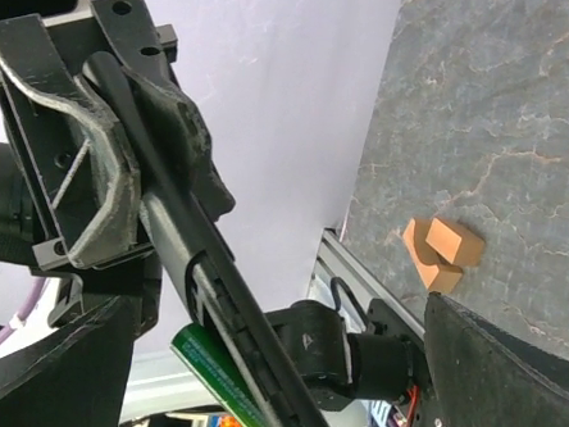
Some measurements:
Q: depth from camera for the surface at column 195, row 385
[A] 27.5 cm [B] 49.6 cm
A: [B]
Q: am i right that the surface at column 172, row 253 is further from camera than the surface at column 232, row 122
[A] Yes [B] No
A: [B]
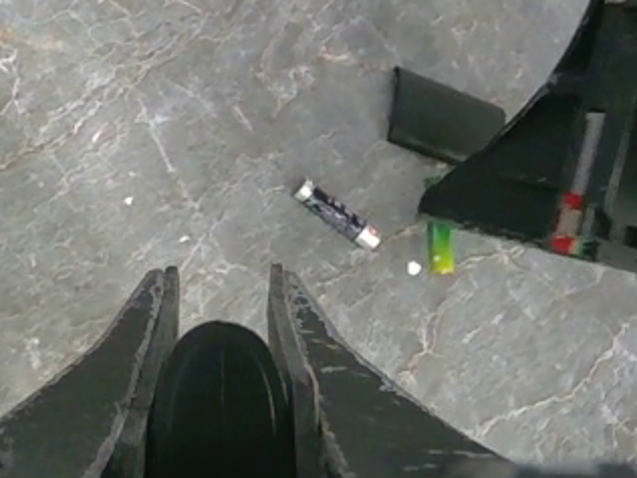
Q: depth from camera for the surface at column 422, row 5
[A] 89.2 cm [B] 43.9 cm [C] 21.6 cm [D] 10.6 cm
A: [B]
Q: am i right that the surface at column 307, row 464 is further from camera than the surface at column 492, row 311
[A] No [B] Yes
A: [A]
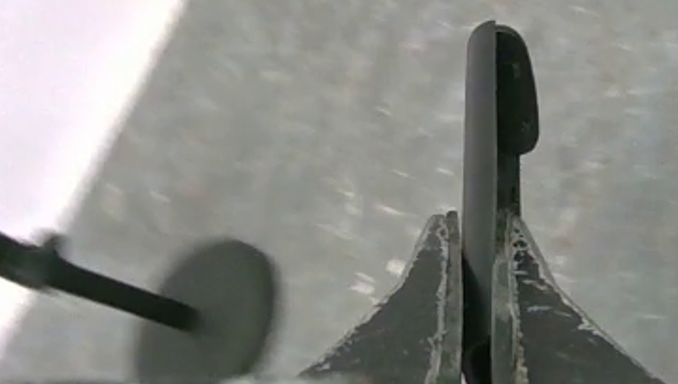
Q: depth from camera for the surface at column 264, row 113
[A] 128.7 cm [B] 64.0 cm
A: [B]
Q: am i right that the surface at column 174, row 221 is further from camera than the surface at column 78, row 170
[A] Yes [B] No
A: [B]
